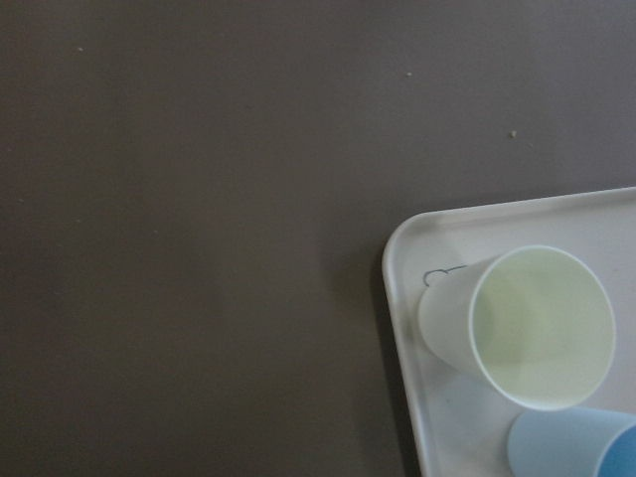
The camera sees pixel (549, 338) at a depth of 25.8cm.
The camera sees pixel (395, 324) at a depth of 28.2cm.
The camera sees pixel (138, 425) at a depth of 25.5cm.
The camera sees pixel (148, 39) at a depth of 27.9cm.
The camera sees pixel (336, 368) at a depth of 28.0cm.
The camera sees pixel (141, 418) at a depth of 25.5cm.
